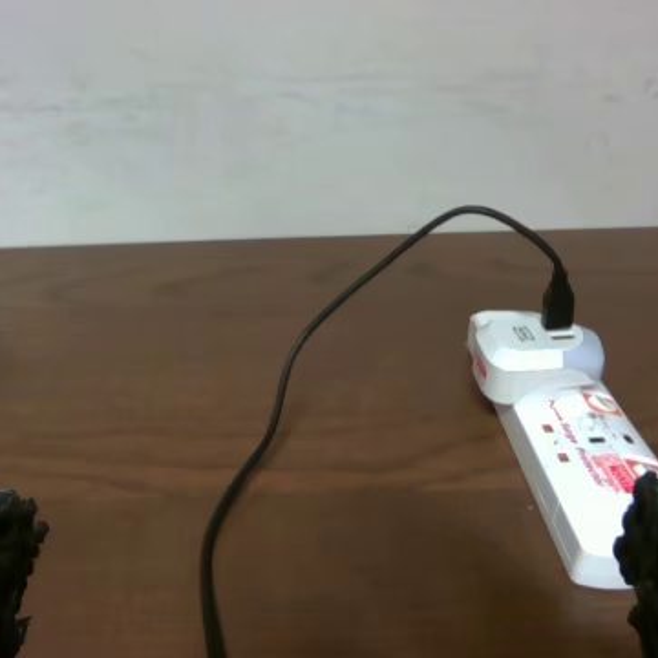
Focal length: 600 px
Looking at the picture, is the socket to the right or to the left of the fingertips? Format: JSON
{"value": "right"}
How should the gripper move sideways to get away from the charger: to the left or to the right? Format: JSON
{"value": "left"}
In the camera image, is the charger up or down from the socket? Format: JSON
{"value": "up"}
